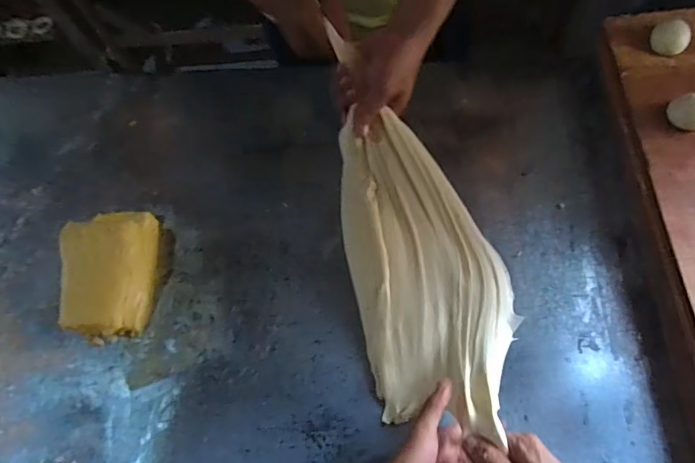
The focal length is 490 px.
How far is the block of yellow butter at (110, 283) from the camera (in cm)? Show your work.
Edge pixels: (112, 213), (112, 339)
Real span: about 14.1 cm
Span in pixels = 339 - 213 = 126 px
Depth = focal length * real span / span in pixels = 490 * 14.1 / 126 = 54.8 cm
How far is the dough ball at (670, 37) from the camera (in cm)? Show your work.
Edge pixels: (649, 37), (692, 37)
Real span: about 5.3 cm
Span in pixels = 692 - 649 = 43 px
Depth = focal length * real span / span in pixels = 490 * 5.3 / 43 = 60.4 cm
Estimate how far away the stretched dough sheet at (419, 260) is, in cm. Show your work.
Edge pixels: (394, 115), (463, 428)
Real span: about 34.9 cm
Span in pixels = sqrt((463 - 394)^2 + (428 - 115)^2) = 321 px
Depth = focal length * real span / span in pixels = 490 * 34.9 / 321 = 53.3 cm
